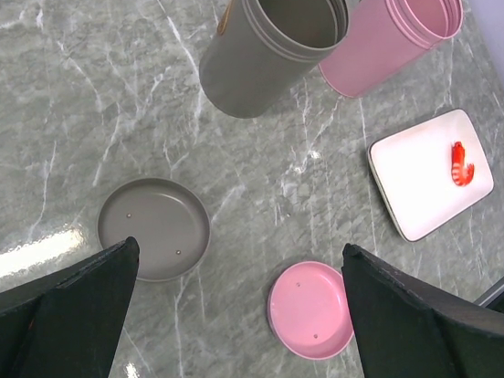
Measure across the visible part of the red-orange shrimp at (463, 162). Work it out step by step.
True size ~ 6.4 cm
Opposite edges: (463, 147), (463, 185)
Apparent size = 185 - 147 = 38 px
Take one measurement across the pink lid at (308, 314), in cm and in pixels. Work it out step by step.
True size ~ 11.1 cm
Opposite edges: (298, 264), (318, 359)
Apparent size = sqrt((318 - 298)**2 + (359 - 264)**2) = 97 px
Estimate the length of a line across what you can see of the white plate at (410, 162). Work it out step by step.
True size ~ 15.1 cm
Opposite edges: (413, 127), (451, 217)
Apparent size = sqrt((451 - 413)**2 + (217 - 127)**2) = 98 px
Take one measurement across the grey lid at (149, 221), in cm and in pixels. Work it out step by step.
True size ~ 11.3 cm
Opposite edges: (115, 190), (196, 263)
Apparent size = sqrt((196 - 115)**2 + (263 - 190)**2) = 109 px
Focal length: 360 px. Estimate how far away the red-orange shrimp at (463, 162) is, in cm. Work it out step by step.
Depth = focal length * true size / apparent size = 360 * 6.4 / 38 = 60.6 cm
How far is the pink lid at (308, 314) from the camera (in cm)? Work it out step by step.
Depth = focal length * true size / apparent size = 360 * 11.1 / 97 = 41.2 cm
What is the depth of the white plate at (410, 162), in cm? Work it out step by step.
Depth = focal length * true size / apparent size = 360 * 15.1 / 98 = 55.5 cm
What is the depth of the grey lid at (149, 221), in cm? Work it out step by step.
Depth = focal length * true size / apparent size = 360 * 11.3 / 109 = 37.3 cm
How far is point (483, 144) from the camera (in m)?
0.66
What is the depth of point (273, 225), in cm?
44.7
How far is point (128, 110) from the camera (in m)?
0.40
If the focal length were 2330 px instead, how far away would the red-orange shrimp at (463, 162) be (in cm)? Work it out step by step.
Depth = focal length * true size / apparent size = 2330 * 6.4 / 38 = 392.4 cm
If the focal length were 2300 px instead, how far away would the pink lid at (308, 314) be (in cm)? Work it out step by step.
Depth = focal length * true size / apparent size = 2300 * 11.1 / 97 = 263.2 cm
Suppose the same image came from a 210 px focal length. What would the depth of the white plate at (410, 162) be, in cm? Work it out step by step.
Depth = focal length * true size / apparent size = 210 * 15.1 / 98 = 32.4 cm
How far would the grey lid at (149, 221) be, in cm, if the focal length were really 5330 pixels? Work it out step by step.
Depth = focal length * true size / apparent size = 5330 * 11.3 / 109 = 552.6 cm
